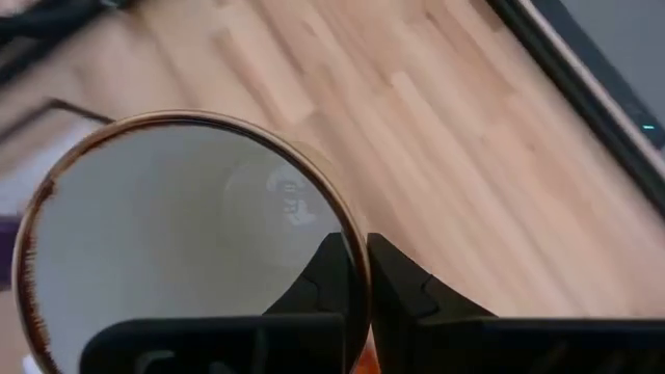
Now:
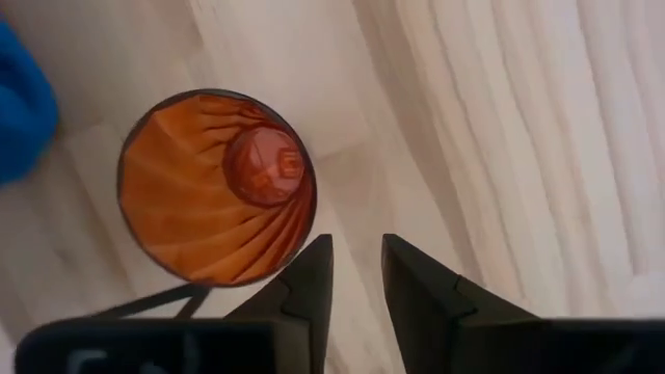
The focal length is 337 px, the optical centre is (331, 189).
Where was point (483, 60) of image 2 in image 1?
[460, 250]
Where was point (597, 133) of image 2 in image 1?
[548, 280]
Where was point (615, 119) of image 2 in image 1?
[556, 270]
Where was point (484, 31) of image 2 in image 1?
[455, 234]
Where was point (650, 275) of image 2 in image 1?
out of view
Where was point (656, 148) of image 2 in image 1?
[591, 283]
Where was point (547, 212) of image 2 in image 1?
hidden
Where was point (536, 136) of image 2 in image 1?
[508, 289]
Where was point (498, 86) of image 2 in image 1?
[473, 263]
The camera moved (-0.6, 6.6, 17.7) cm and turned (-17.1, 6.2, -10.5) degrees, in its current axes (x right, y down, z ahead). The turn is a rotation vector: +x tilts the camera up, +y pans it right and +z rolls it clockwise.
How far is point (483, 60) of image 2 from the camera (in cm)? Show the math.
Match in image 1: (460, 250)
Lens distortion: small
Without the rotation = (460, 250) rotated by (17.1, -6.2, 10.5) degrees = (414, 167)
Parallax in y = 167 − 60 = 107 px
Pixels from centre = 167 − 189 = -22 px
Depth = (focal length × move down − pixels from centre × move ahead) ÷ parallax = (337 × 6.6 − (-22) × 17.7) ÷ 107 = (2224.2 − (-389.4)) ÷ 107 = 2613.6 ÷ 107 = 24.4 cm
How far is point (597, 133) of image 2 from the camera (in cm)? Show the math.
Match in image 1: (548, 280)
Lens distortion: small
Without the rotation = (548, 280) rotated by (17.1, -6.2, 10.5) degrees = (482, 206)
Parallax in x = 482 − 597 = -115 px
Pixels from centre = 482 − 331 = 151 px
Depth = (focal length × move right − pixels from centre × move ahead) ÷ parallax = (337 × (-0.6) − 151 × 17.7) ÷ (-115) = (-202.2 − 2672.7) ÷ (-115) = -2874.9 ÷ (-115) = 25.0 cm
